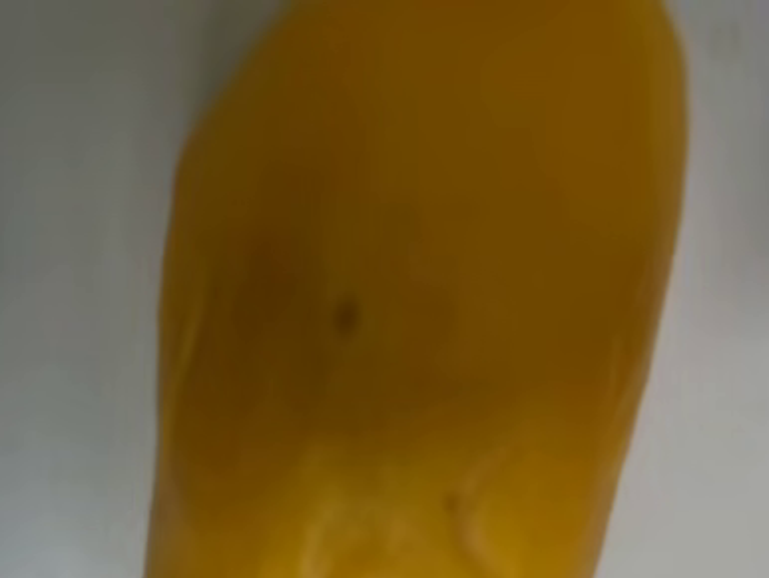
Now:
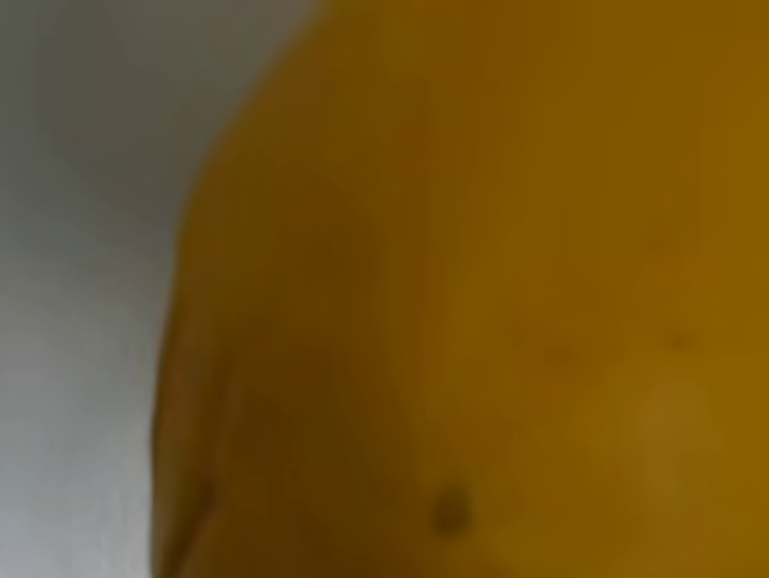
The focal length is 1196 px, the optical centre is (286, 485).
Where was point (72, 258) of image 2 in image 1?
[99, 230]
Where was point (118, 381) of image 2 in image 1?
[131, 318]
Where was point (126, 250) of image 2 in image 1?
[136, 224]
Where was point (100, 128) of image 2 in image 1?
[118, 142]
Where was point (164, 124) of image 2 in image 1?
[161, 138]
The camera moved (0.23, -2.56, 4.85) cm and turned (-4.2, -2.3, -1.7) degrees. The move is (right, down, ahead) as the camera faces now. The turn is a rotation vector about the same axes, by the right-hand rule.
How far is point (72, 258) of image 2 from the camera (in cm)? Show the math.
Same point in image 1: (99, 230)
Lens distortion: small
Corrected for the turn = (99, 230) rotated by (4.2, 2.3, 1.7) degrees = (154, 134)
Parallax in y = 134 − 258 = -124 px
Pixels from centre = 134 − 485 = -351 px
Depth = (focal length × move down − pixels from centre × move ahead) / parallax = (1196 × (-2.56) − (-351) × 4.85) / (-124) = (-3061.76 − (-1702.35)) / (-124) = -1359.41 / (-124) = 11.0 cm
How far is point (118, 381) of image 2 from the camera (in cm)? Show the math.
Same point in image 1: (131, 318)
Lens distortion: small
Corrected for the turn = (131, 318) rotated by (4.2, 2.3, 1.7) degrees = (184, 225)
Parallax in y = 225 − 381 = -156 px
Pixels from centre = 225 − 485 = -260 px
Depth = (focal length × move down − pixels from centre × move ahead) / parallax = (1196 × (-2.56) − (-260) × 4.85) / (-156) = (-3061.76 − (-1261)) / (-156) = -1800.76 / (-156) = 11.5 cm
